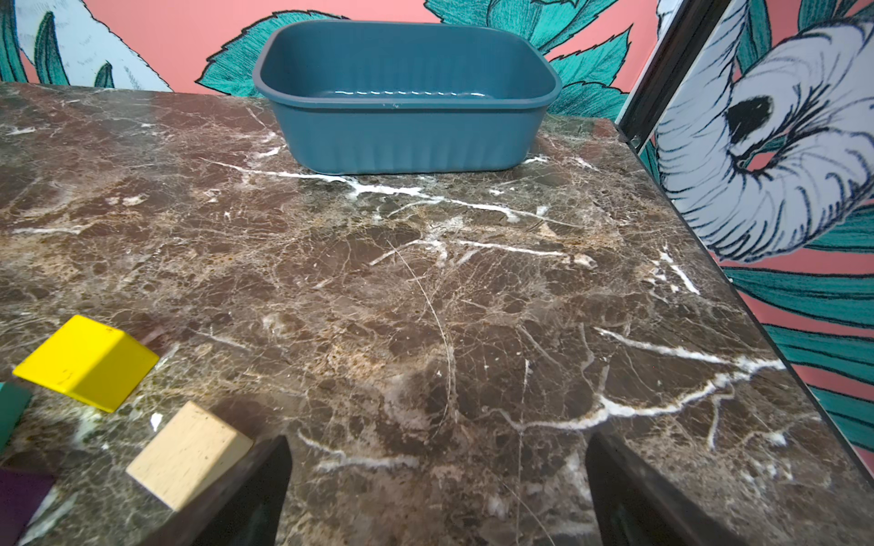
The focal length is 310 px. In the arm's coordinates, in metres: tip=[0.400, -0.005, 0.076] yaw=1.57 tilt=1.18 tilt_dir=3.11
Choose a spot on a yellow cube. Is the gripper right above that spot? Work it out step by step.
Yellow cube: pixel (89, 362)
Where the gripper would land: (423, 492)
Error right in the image ≈ -0.152 m
Error up in the image ≈ 0.038 m
Image right, in the arm's axes = (cos(yaw), sin(yaw)) = (cos(1.57), sin(1.57)) = (0.001, 1.000)
Image up, in the arm's axes = (-sin(yaw), cos(yaw)) = (-1.000, 0.001)
Move = error right * image right + error up * image up = -0.152 * (0.001, 1.000) + 0.038 * (-1.000, 0.001) = (-0.038, -0.152) m
Target = tip + move = (0.400, -0.005) + (-0.038, -0.152) = (0.362, -0.157) m
Distance to move = sqrt((-0.038)^2 + (-0.152)^2) = 0.157 m
Lined up (within 0.02 m)? 0.157 >= 0.02, so no
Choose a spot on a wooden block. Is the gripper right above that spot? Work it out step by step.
Wooden block: pixel (195, 448)
Where the gripper would land: (423, 492)
Error right in the image ≈ -0.097 m
Error up in the image ≈ 0.009 m
Image right, in the arm's axes = (cos(yaw), sin(yaw)) = (cos(1.57), sin(1.57)) = (0.001, 1.000)
Image up, in the arm's axes = (-sin(yaw), cos(yaw)) = (-1.000, 0.001)
Move = error right * image right + error up * image up = -0.097 * (0.001, 1.000) + 0.009 * (-1.000, 0.001) = (-0.009, -0.097) m
Target = tip + move = (0.400, -0.005) + (-0.009, -0.097) = (0.391, -0.102) m
Distance to move = sqrt((-0.009)^2 + (-0.097)^2) = 0.097 m
Lined up (within 0.02 m)? 0.097 >= 0.02, so no
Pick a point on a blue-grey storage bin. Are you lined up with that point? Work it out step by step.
Blue-grey storage bin: pixel (374, 82)
Where the gripper would land: (423, 492)
Error right in the image ≈ -0.067 m
Error up in the image ≈ 0.351 m
Image right, in the arm's axes = (cos(yaw), sin(yaw)) = (cos(1.57), sin(1.57)) = (0.001, 1.000)
Image up, in the arm's axes = (-sin(yaw), cos(yaw)) = (-1.000, 0.001)
Move = error right * image right + error up * image up = -0.067 * (0.001, 1.000) + 0.351 * (-1.000, 0.001) = (-0.351, -0.067) m
Target = tip + move = (0.400, -0.005) + (-0.351, -0.067) = (0.049, -0.072) m
Distance to move = sqrt((-0.351)^2 + (-0.067)^2) = 0.357 m
Lined up (within 0.02 m)? 0.357 >= 0.02, so no
